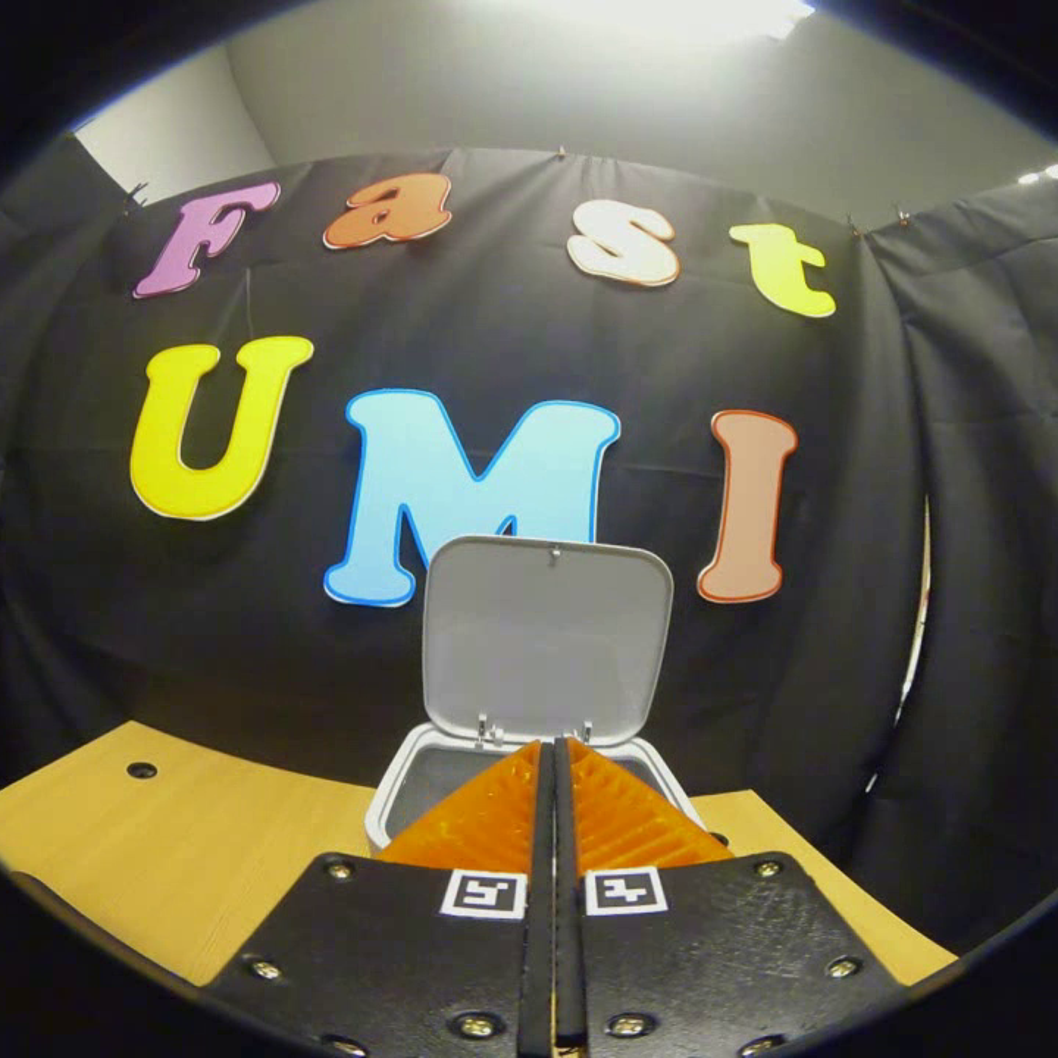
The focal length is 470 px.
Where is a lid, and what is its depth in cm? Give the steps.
Location: (542, 607)
Opposite edges: (424, 632), (663, 652)
Apparent span = √((663 − 424)² + (652 − 632)²) = 240 px
Physical span ≈ 18.5 cm
Distance from the camera = focal length × physical span ÷ apparent span = 470 × 18.5 ÷ 240 = 36.2 cm
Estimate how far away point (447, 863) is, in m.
0.075
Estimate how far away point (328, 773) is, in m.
0.564
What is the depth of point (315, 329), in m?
0.537
